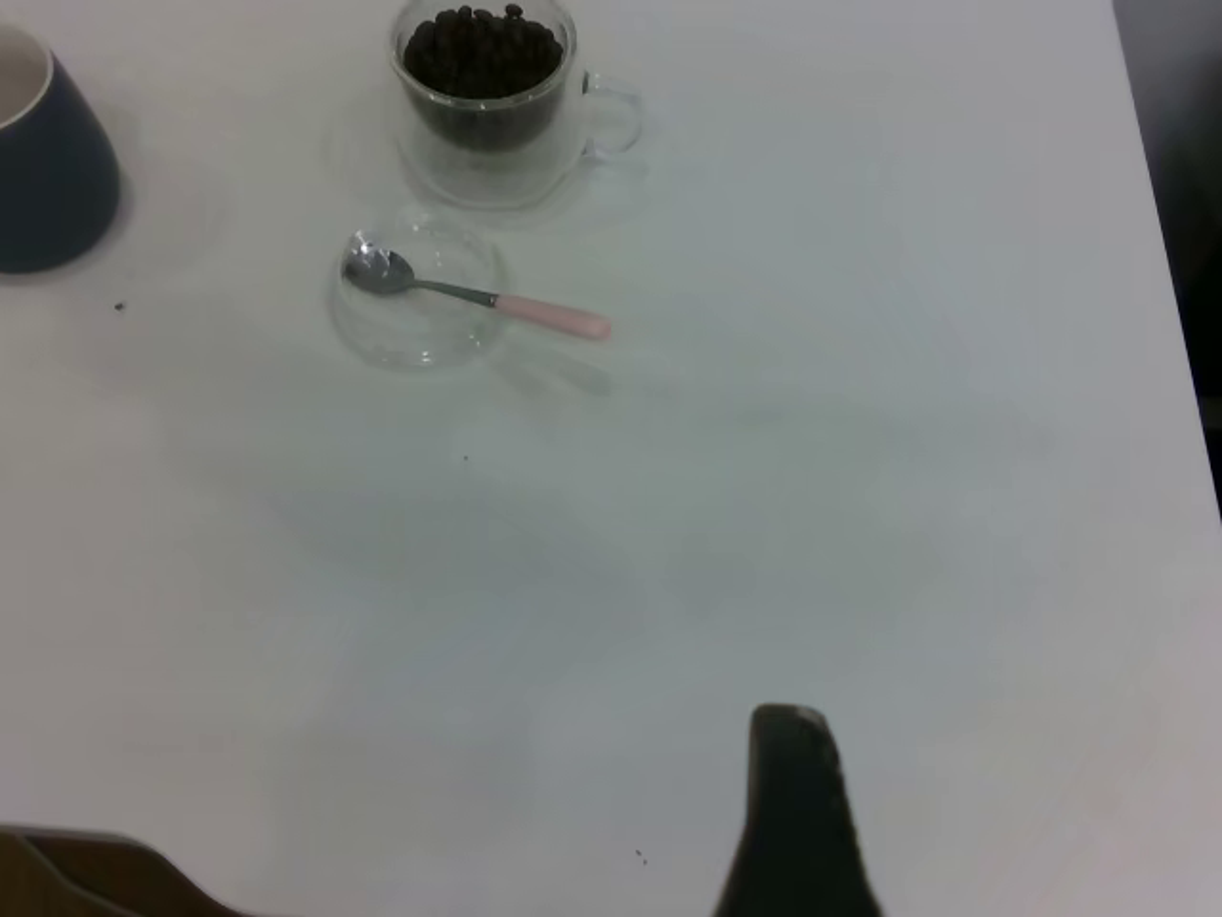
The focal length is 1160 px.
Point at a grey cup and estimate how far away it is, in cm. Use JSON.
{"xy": [48, 161], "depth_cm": 51.1}
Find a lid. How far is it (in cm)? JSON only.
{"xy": [417, 295], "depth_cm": 56.3}
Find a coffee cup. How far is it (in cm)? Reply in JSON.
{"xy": [487, 98], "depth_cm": 54.7}
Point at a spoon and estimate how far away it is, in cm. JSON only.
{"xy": [474, 291], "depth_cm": 56.5}
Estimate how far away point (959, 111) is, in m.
0.63
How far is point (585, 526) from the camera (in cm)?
50.5
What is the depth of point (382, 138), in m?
0.61
